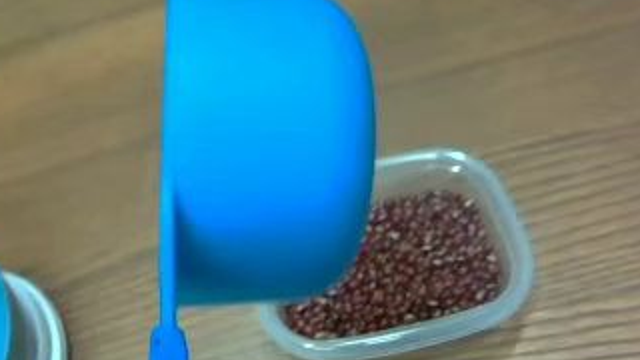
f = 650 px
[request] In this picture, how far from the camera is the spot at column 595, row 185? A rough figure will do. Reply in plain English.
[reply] The depth is 488 mm.
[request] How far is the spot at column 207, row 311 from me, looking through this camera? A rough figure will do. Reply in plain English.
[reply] 463 mm, roughly.
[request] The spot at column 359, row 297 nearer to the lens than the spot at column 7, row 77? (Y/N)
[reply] Y
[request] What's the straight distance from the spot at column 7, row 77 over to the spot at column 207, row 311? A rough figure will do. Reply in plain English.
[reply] That's roughly 329 mm.
